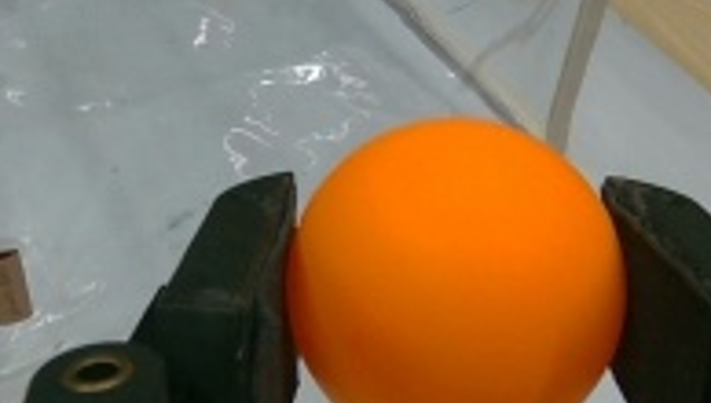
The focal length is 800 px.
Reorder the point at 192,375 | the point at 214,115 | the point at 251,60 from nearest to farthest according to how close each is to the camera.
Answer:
1. the point at 192,375
2. the point at 214,115
3. the point at 251,60

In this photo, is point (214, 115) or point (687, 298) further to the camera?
point (214, 115)

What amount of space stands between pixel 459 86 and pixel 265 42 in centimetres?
9.3

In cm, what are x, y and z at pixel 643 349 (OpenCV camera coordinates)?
(3.1, 1.6, 8.4)

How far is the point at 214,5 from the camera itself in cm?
39.1

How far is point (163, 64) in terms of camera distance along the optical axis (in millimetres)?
361

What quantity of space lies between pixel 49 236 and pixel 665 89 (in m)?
0.28

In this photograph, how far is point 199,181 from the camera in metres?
0.32

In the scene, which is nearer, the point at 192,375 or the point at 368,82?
the point at 192,375

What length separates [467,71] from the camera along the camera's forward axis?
374 millimetres

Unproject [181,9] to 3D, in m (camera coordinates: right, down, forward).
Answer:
(-0.084, -0.093, 0.386)

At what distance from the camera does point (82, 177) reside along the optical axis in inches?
12.37

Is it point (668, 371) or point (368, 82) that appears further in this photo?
point (368, 82)

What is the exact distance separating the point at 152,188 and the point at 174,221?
0.02 meters

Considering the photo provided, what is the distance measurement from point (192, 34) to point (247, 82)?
0.04 meters

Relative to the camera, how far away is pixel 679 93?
0.38m

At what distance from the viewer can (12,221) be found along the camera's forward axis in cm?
29.8

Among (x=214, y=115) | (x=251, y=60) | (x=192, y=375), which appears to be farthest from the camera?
(x=251, y=60)

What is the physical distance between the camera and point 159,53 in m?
0.36

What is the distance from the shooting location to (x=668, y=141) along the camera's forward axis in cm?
35.7

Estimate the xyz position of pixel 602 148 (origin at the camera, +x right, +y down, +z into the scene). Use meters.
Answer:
(0.110, -0.024, 0.350)

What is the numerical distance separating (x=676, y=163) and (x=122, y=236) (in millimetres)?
236

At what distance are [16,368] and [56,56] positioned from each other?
154mm
